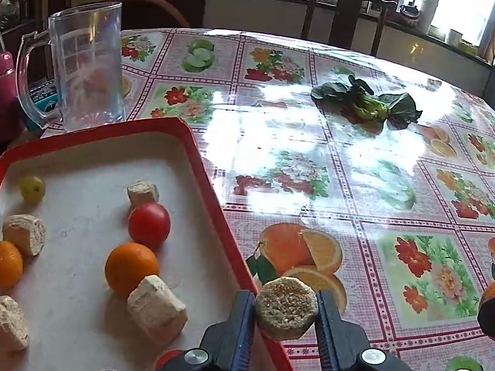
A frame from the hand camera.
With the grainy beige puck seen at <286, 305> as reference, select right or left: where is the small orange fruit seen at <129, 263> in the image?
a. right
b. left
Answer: b
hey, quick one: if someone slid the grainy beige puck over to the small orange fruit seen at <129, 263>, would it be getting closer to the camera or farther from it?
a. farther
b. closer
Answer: a
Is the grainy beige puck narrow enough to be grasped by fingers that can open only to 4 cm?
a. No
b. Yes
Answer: b
